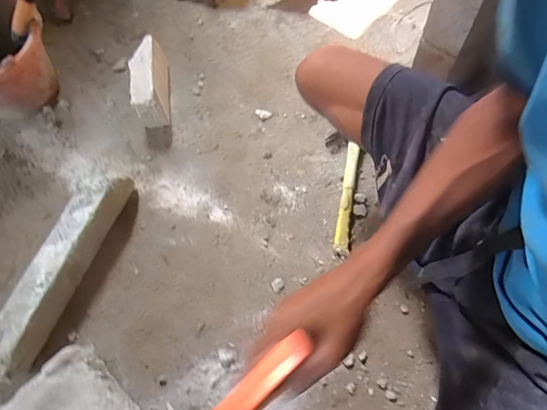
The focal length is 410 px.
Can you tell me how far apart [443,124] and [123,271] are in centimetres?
60.7

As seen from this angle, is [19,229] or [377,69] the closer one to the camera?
[377,69]

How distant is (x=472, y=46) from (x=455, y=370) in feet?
1.65

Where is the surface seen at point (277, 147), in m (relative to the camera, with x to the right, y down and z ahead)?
(0.009, -0.122, 0.861)

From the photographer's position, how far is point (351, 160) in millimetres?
810

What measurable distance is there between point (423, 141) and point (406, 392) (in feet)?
1.32

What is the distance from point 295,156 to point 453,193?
500 mm

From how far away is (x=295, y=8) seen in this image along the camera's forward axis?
1041mm

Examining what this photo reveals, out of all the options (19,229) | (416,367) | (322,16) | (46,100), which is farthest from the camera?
(322,16)

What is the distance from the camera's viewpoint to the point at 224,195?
822 mm

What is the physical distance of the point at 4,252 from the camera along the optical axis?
0.81m

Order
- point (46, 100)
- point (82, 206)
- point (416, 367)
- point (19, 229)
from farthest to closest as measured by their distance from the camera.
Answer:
1. point (46, 100)
2. point (19, 229)
3. point (82, 206)
4. point (416, 367)

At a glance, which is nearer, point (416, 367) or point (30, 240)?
point (416, 367)

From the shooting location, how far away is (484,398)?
0.42 meters

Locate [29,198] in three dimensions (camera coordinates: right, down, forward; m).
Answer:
(-0.493, -0.013, 0.849)

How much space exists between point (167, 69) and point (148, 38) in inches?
2.87

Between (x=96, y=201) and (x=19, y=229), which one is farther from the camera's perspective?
(x=19, y=229)

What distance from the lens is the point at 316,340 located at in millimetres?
331

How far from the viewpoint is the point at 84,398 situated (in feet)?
2.01

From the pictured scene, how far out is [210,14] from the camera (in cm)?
104.8

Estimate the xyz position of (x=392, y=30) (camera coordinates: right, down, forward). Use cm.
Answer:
(29.1, -42.5, 98.0)

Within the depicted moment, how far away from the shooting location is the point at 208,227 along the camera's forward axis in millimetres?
796

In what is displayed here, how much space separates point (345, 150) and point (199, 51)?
448mm
